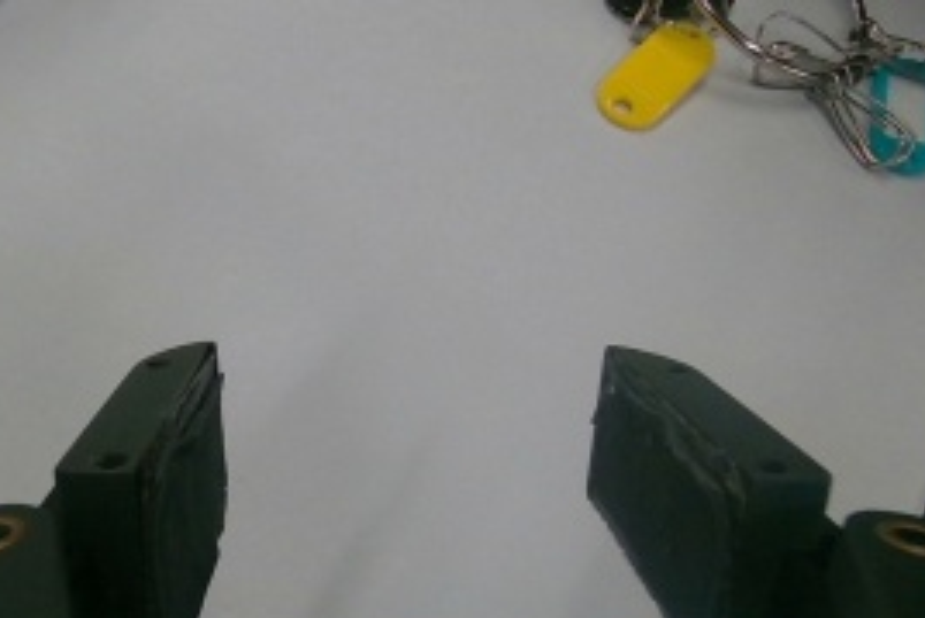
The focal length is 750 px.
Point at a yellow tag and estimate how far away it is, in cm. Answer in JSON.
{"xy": [664, 67], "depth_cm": 24.0}
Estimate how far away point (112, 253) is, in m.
0.202
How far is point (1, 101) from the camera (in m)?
0.216
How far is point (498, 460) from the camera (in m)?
0.192
